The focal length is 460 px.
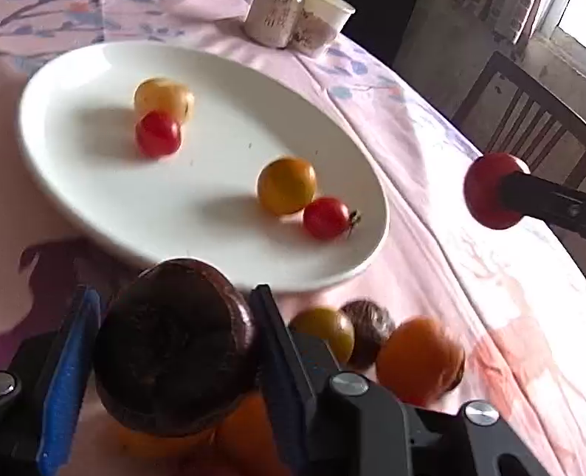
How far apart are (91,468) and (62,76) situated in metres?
0.252

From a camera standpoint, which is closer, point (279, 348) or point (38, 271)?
point (279, 348)

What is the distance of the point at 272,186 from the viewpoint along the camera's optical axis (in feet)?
0.930

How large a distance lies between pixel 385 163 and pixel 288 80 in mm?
151

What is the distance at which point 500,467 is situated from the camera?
2.66 inches

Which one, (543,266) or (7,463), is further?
(543,266)

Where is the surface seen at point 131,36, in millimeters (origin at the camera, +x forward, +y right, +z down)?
(425, -165, -214)

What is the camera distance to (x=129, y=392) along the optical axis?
0.097 metres

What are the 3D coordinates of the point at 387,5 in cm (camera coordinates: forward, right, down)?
(151.0, 39.3, -83.1)

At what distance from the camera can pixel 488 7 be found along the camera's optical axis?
1368mm

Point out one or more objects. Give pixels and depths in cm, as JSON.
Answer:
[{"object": "white plate", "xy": [90, 173], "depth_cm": 25.1}, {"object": "dark purple passion fruit", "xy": [175, 347], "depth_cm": 9.8}, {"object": "dark chair", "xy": [525, 125], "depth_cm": 96.1}]

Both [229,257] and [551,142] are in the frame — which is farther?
[551,142]

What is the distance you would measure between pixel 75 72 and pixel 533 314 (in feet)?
1.443

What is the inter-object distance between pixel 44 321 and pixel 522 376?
326mm

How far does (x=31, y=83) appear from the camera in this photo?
23.6cm

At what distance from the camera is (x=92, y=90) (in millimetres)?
294

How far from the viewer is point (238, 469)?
0.151 metres

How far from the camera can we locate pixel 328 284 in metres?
0.235
